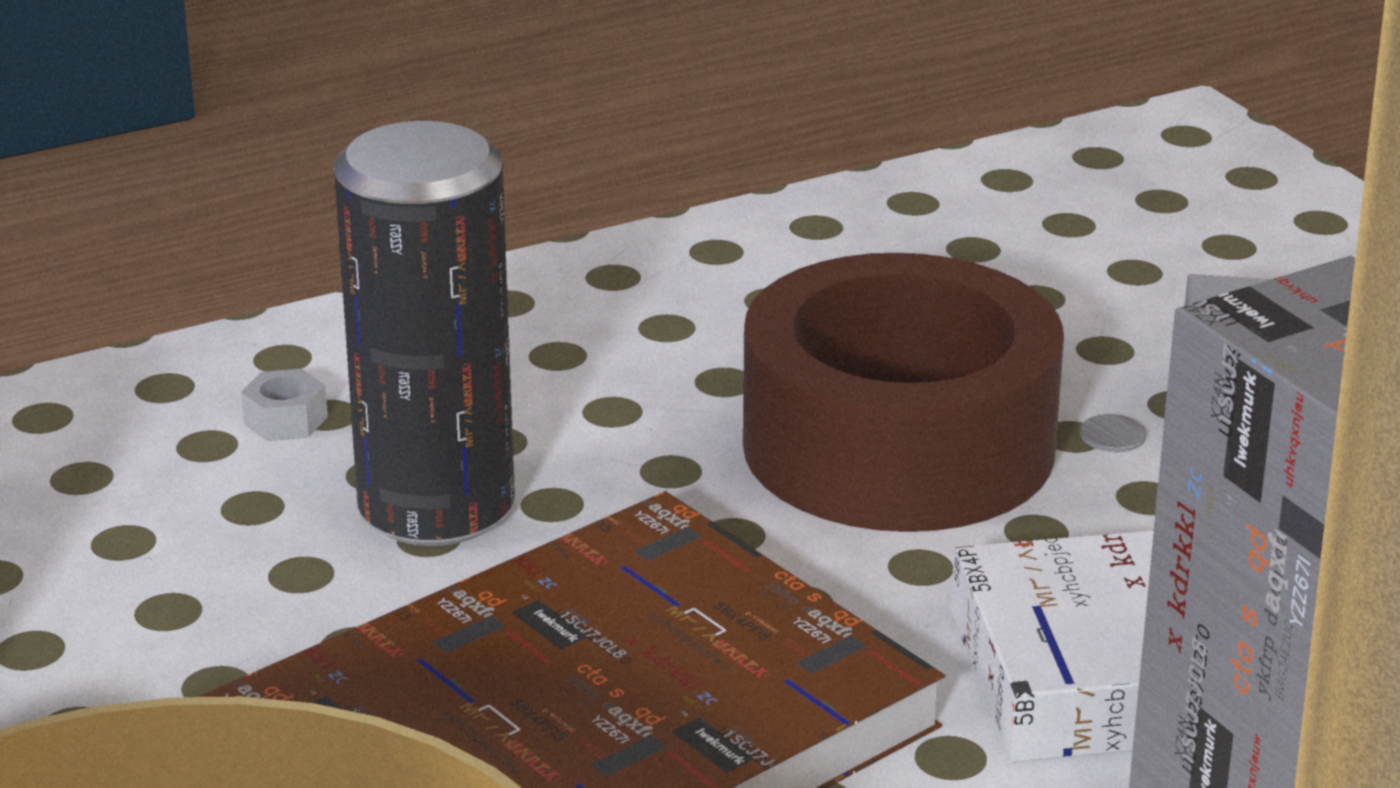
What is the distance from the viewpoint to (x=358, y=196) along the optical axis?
902 mm

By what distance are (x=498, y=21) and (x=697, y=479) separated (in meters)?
2.301

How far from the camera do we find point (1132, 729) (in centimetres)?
86.6

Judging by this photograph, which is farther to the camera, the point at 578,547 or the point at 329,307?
the point at 329,307

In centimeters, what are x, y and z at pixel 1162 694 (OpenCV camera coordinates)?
(12.9, 8.4, 81.2)

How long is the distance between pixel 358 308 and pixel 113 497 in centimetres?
12.9

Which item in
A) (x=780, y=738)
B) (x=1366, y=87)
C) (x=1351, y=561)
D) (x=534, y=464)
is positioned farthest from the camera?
(x=1366, y=87)

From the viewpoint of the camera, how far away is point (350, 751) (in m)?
0.698

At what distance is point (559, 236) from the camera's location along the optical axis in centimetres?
280.1

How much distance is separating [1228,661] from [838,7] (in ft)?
8.381

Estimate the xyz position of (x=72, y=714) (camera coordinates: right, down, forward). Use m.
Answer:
(-0.150, 0.077, 0.695)

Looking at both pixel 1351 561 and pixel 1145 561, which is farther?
pixel 1145 561

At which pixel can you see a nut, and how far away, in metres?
(284, 404), 1.017 metres

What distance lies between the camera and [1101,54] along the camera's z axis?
3.173 m

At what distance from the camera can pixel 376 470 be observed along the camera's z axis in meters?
0.953

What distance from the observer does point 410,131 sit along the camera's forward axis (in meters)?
0.929

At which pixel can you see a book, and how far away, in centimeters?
(629, 665), 87.4 centimeters

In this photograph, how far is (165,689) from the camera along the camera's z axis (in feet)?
2.941

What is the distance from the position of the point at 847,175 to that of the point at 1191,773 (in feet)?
1.466
